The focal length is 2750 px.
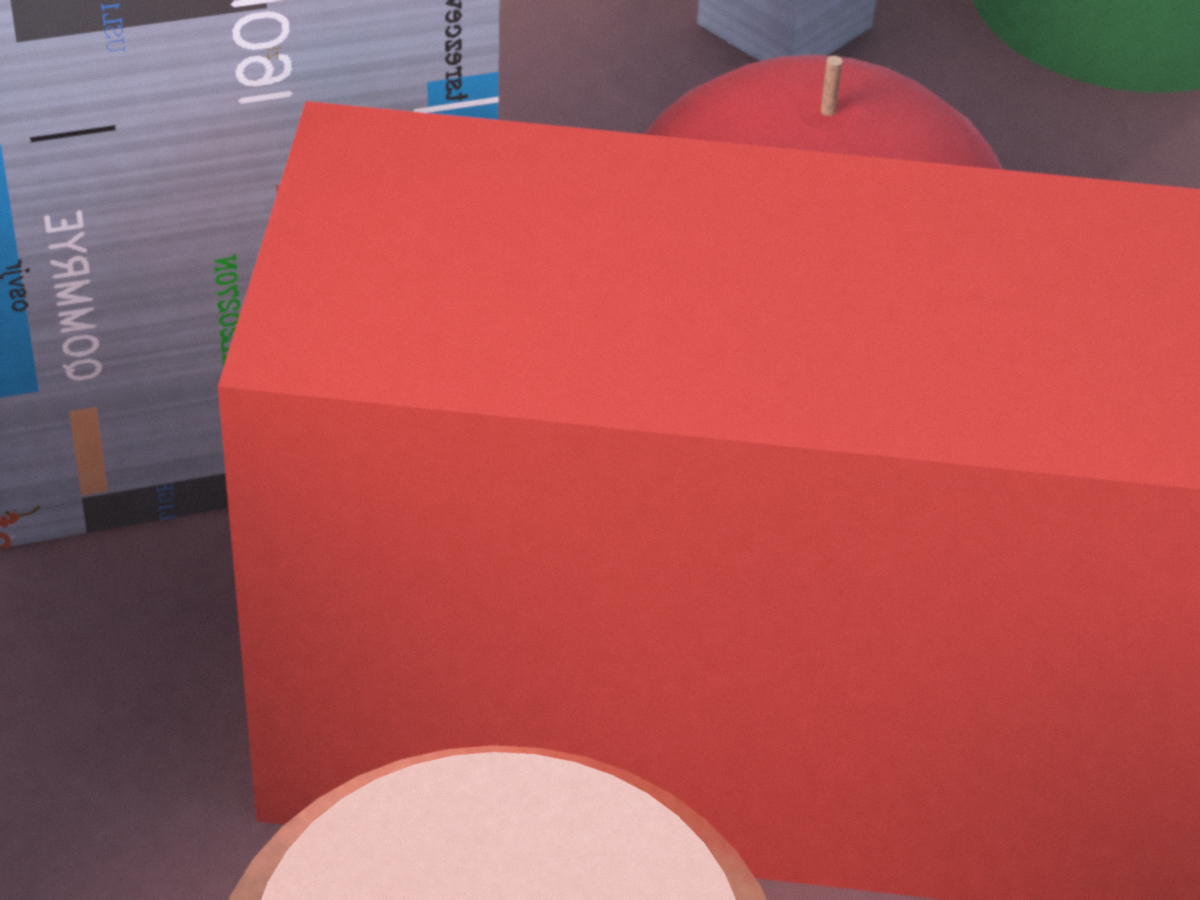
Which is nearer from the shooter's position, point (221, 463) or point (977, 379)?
point (977, 379)

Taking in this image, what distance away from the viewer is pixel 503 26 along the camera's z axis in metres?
0.569

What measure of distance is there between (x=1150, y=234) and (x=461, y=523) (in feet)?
0.345

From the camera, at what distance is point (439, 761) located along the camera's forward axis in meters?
0.264

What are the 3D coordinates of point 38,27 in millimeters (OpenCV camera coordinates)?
(-80, -60, 391)

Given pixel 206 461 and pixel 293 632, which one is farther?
pixel 206 461

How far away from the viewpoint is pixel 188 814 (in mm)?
424

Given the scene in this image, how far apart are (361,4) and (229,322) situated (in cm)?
6.3

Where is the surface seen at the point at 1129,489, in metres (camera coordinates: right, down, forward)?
(0.068, 0.005, 0.352)

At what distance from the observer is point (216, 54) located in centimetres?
40.3

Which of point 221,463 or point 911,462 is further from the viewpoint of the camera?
point 221,463

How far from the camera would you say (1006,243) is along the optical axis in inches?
15.10

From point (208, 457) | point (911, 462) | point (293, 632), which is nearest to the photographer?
point (911, 462)

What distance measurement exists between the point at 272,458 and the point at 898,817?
0.109 metres

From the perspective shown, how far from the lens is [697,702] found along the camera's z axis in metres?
0.392

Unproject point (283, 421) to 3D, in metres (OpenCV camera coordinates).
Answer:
(-0.042, -0.004, 0.361)

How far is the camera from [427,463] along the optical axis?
1.193 ft

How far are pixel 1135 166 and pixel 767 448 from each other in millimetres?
215

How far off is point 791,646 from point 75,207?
0.420 ft

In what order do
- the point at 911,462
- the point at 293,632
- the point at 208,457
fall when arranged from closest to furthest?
the point at 911,462 < the point at 293,632 < the point at 208,457

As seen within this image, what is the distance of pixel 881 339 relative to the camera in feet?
1.209

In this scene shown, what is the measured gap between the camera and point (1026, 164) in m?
0.543

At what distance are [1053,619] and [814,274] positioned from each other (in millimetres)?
57
